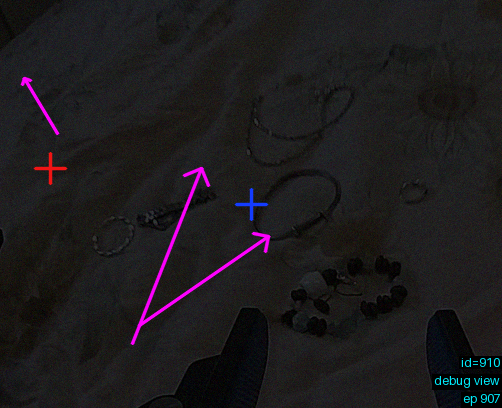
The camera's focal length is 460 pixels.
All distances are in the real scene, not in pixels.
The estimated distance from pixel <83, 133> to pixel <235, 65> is 0.183 metres.
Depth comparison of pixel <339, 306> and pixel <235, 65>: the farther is pixel <235, 65>.
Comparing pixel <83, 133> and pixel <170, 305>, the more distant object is pixel <83, 133>.
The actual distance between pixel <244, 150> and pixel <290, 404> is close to 0.227 metres.
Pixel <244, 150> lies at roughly 0.403 metres from the camera.
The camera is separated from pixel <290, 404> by 0.243 metres.
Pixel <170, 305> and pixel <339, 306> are 0.120 metres apart.
